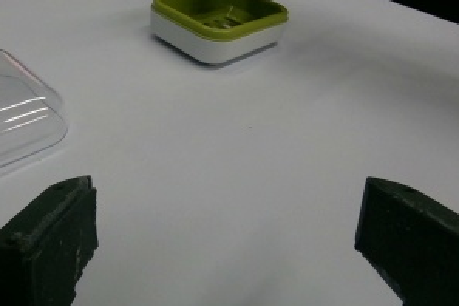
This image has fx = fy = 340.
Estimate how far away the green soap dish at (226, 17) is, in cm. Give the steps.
Real size ≈ 12.9 cm
Edges: (152, 15), (276, 38)
Size in the image = √((276 - 152)² + (38 - 15)²) = 126 px
Distance = focal length · real size / size in the image = 340 · 12.9 / 126 = 34.8 cm
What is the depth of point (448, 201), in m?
0.235
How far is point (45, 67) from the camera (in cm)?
27.1
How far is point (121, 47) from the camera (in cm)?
31.3
